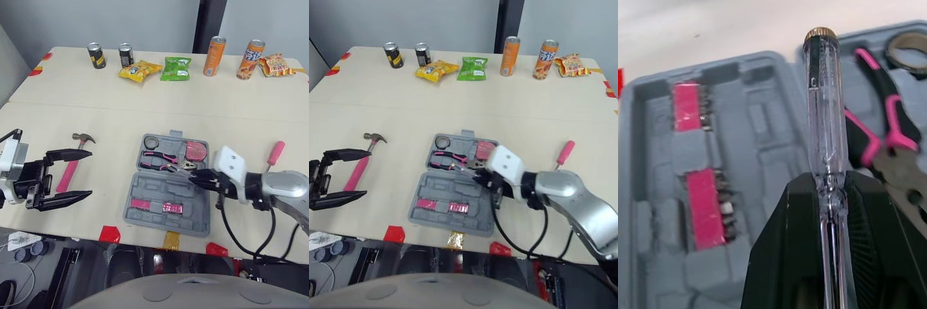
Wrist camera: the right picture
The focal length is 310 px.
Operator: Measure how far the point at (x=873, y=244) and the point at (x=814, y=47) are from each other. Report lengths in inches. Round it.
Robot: 3 in
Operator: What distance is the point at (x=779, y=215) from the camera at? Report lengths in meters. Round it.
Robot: 0.08 m
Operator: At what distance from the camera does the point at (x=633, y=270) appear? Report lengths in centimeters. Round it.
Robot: 17 cm
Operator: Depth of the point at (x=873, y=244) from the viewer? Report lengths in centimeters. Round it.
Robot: 6 cm
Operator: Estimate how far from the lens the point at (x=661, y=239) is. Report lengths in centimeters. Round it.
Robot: 17 cm
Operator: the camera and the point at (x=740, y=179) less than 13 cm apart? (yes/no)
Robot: no
